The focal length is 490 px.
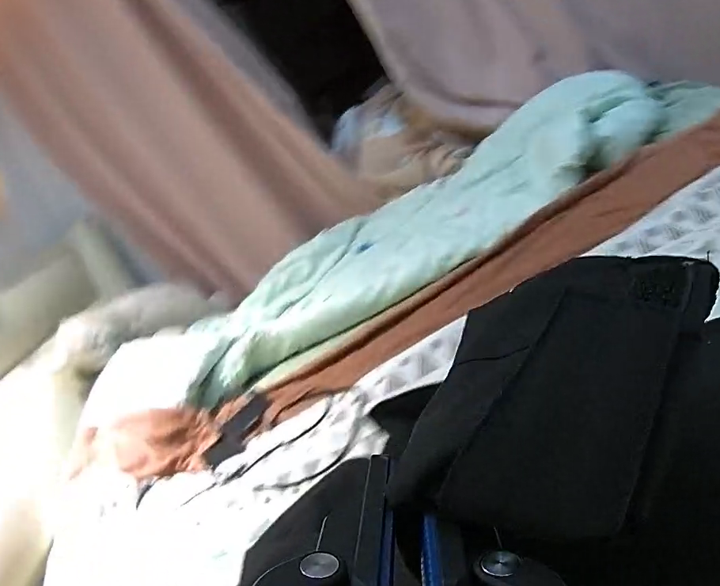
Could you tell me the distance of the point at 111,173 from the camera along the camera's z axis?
151.2cm

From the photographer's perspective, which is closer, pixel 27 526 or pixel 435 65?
pixel 27 526

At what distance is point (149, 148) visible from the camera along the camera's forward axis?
57.46 inches

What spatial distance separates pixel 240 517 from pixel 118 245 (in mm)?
1363

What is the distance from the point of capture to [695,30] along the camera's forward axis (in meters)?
1.06

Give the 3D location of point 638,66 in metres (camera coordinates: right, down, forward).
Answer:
(0.799, -0.702, 1.164)

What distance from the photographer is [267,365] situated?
1.01 m

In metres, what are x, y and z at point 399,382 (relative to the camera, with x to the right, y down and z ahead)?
(0.052, 0.116, 0.624)

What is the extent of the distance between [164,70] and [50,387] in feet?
3.27

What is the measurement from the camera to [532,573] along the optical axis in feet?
0.23

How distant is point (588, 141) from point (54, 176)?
68.74 inches

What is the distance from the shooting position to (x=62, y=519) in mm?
798

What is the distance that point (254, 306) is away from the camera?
48.21 inches

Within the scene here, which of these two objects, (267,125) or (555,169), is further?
(267,125)

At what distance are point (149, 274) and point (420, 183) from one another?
40.19 inches

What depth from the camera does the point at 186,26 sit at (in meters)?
1.24

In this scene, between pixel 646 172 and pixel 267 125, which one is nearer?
pixel 646 172

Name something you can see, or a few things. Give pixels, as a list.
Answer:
- sleeve (561, 404)
